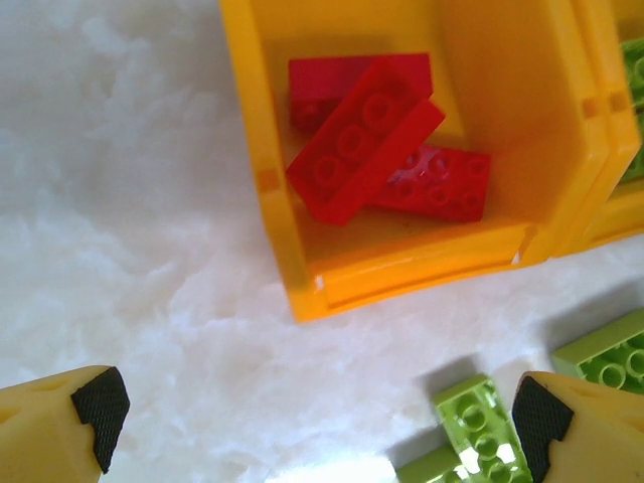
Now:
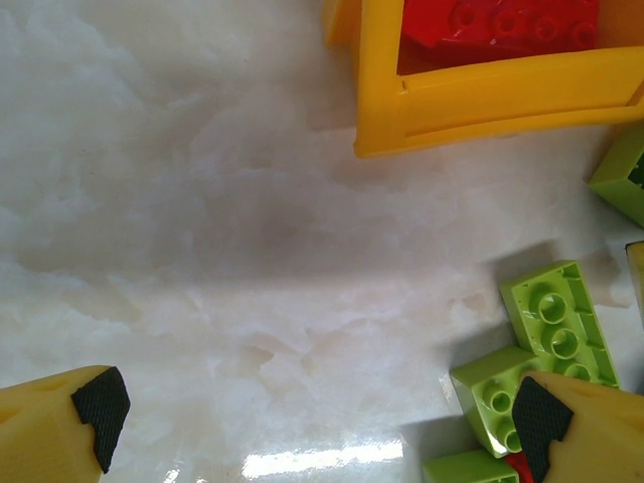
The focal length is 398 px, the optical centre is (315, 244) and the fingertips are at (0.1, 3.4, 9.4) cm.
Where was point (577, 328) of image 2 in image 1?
[496, 432]
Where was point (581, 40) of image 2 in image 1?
[469, 206]
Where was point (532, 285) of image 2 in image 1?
[456, 399]
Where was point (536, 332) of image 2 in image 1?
[463, 437]
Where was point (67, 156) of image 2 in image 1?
[71, 322]
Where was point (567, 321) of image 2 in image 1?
[487, 427]
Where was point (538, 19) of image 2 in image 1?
[432, 188]
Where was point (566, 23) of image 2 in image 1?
[455, 191]
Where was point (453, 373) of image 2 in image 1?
[397, 472]
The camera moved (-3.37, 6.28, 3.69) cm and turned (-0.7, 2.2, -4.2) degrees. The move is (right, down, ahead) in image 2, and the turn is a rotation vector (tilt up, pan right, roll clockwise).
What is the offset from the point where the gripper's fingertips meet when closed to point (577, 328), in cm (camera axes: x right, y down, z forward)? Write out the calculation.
Match in image 1: (496, 432)
Lens distortion: small
With the camera's turn undone = (496, 432) rotated by (0.7, -2.2, 4.2) degrees = (463, 435)
Parallax in x = 463 - 577 = -114 px
Pixels from centre = 463 - 315 = 148 px
Depth = (focal length * move right - pixels from centre * move ahead) / parallax = (398 * (-3.37) - 148 * 3.69) / (-114) = (-1341.26 - 546.12) / (-114) = -1887.38 / (-114) = 16.6 cm
Right of the camera ~ 11.1 cm
Down from the camera ~ 3.5 cm
From the fingertips = (right, down, depth) - fingertips = (11.1, 3.5, 16.6) - (0.1, 3.4, 9.4) = (11.0, 0.1, 7.2) cm
Is that point where the fingertips would close? no
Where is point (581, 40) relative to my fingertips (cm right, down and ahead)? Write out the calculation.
Match in image 1: (469, 206)
Lens distortion: small
With the camera's turn undone = (469, 206) rotated by (0.7, -2.2, 4.2) degrees = (454, 212)
Parallax in y = 212 - 40 = 172 px
Pixels from centre = 212 - 244 = -32 px
Depth = (focal length * move down - pixels from centre * move ahead) / parallax = (398 * 6.28 - (-32) * 3.69) / 172 = (2499.44 - (-118.08)) / 172 = 2617.52 / 172 = 15.2 cm
Right of the camera ~ 10.3 cm
Down from the camera ~ -7.9 cm
From the fingertips = (right, down, depth) - fingertips = (10.3, -7.9, 15.2) - (0.1, 3.4, 9.4) = (10.2, -11.3, 5.8) cm
Is that point where the fingertips would close? no
